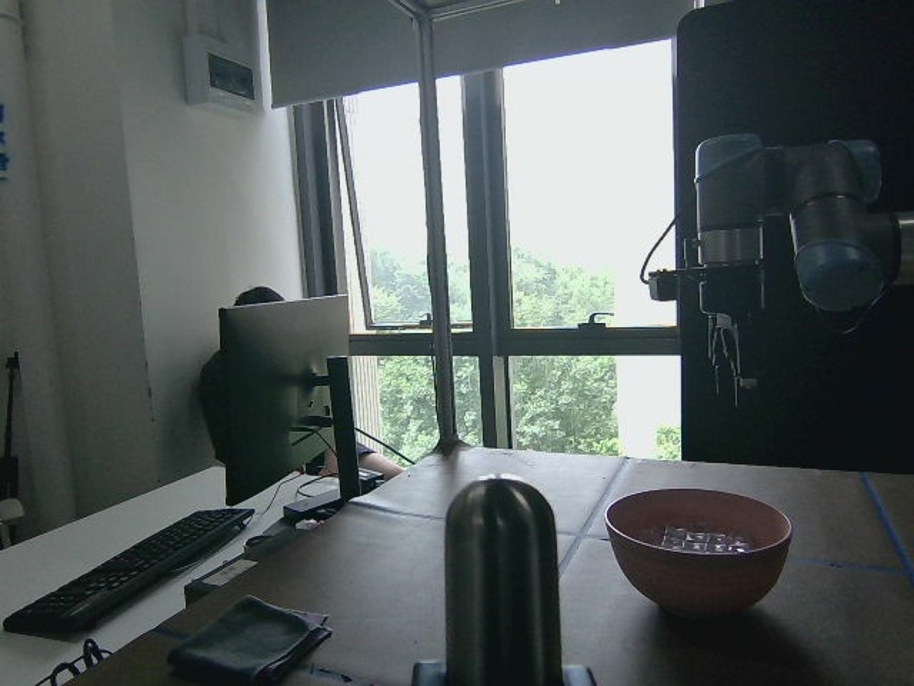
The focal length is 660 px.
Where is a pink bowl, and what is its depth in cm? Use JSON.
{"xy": [700, 529], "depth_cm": 82.4}
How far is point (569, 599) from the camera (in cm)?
77.6
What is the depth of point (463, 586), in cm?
13.0
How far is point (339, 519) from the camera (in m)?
1.079
